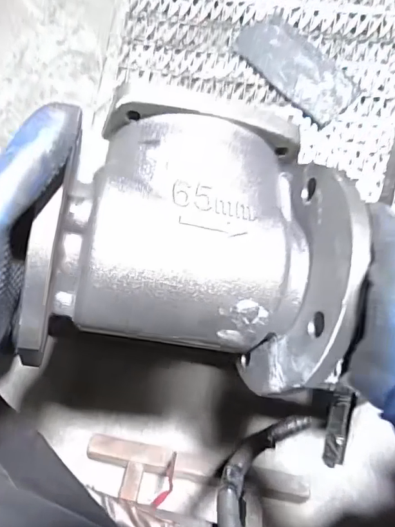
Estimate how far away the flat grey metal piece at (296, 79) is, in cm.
45.6
